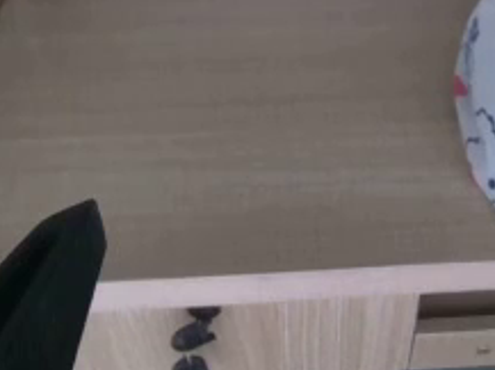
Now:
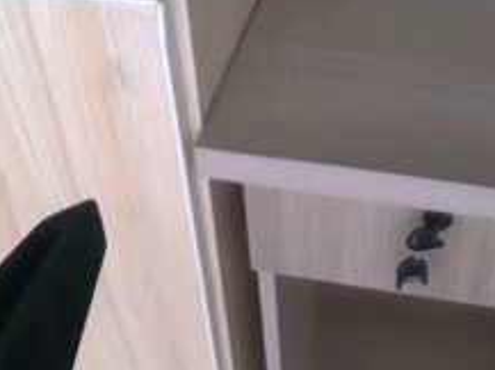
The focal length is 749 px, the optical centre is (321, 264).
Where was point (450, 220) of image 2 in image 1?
[217, 310]
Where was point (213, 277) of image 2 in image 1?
out of view
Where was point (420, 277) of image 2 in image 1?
out of view
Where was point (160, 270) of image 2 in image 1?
out of view
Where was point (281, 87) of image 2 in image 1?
out of view
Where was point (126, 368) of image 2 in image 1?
out of view
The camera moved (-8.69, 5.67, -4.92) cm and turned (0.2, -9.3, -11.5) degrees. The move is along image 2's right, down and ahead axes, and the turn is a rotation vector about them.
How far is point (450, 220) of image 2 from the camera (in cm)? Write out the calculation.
In image 1: (217, 310)
Lens distortion: small
Corrected for the turn = (217, 310) rotated by (-0.2, 9.3, 11.5) degrees = (331, 303)
Shift in x = 331 - 450 = -119 px
Pixels from centre = 331 - 321 = 10 px
Depth = (focal length · move right - pixels from centre · move ahead) / shift = (749 · (-8.69) - 10 · (-4.92)) / (-119) = (-6508.81 - (-49.2)) / (-119) = -6459.61 / (-119) = 54.3 cm
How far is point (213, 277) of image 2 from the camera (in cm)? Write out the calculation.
In image 1: out of view, so can't triangulate
Depth ≈ 64.8 cm
